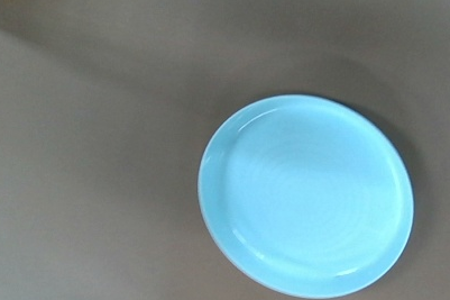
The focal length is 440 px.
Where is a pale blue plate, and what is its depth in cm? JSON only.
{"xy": [306, 189], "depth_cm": 37.2}
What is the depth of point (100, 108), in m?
0.407
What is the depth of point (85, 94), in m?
0.406
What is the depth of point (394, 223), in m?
0.354
